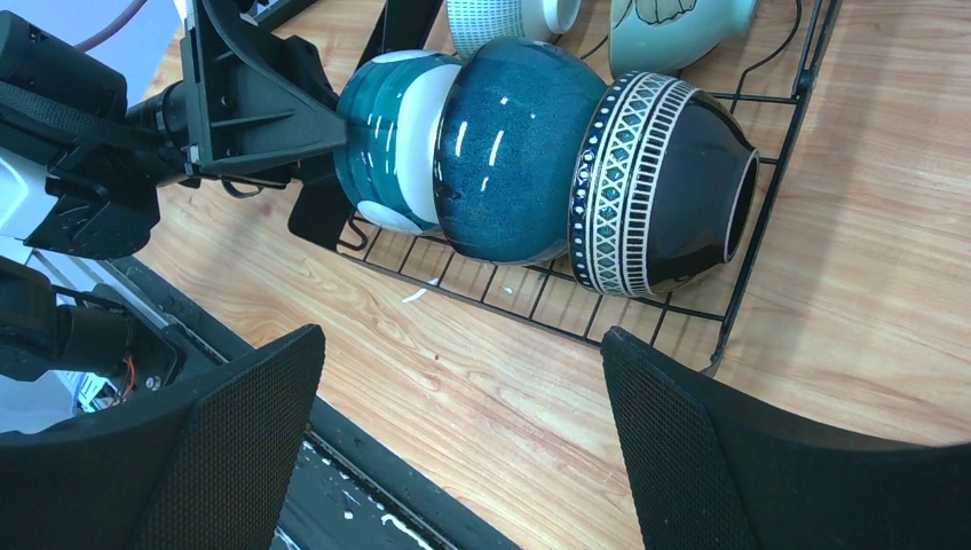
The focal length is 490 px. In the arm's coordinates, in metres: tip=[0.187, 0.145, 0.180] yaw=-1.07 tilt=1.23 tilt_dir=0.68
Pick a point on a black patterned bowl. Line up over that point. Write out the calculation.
Black patterned bowl: at (662, 191)
Going straight down, the gripper lands at: (595, 386)
Gap right in the picture ~ 0.058 m
Gap up in the picture ~ 0.064 m
Picture right, in the arm's axes = (cos(yaw), sin(yaw)) = (cos(-1.07), sin(-1.07)) = (0.480, -0.877)
Picture up, in the arm's axes = (-sin(yaw), cos(yaw)) = (0.877, 0.480)
Move = gap right * picture right + gap up * picture up = 0.058 * (0.480, -0.877) + 0.064 * (0.877, 0.480) = (0.084, -0.020) m
Target = tip + move = (0.187, 0.145) + (0.084, -0.020) = (0.271, 0.125) m
Distance to move = sqrt(0.084**2 + (-0.020)**2) = 0.086 m
Lined up already (within 0.02 m)? 0.086 >= 0.02, so no
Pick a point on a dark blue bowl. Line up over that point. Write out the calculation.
Dark blue bowl: at (523, 96)
Going straight down, the gripper lands at: (595, 386)
Gap right in the picture ~ 0.008 m, after correcting for the viewing angle (in raw pixels, the point is left of the landing spot)
Gap up in the picture ~ 0.112 m
Picture right, in the arm's axes = (cos(yaw), sin(yaw)) = (cos(-1.07), sin(-1.07)) = (0.480, -0.877)
Picture up, in the arm's axes = (-sin(yaw), cos(yaw)) = (0.877, 0.480)
Move = gap right * picture right + gap up * picture up = 0.008 * (0.480, -0.877) + 0.112 * (0.877, 0.480) = (0.102, 0.047) m
Target = tip + move = (0.187, 0.145) + (0.102, 0.047) = (0.289, 0.192) m
Distance to move = sqrt(0.102**2 + 0.047**2) = 0.112 m
Lined up already (within 0.02 m)? 0.112 >= 0.02, so no
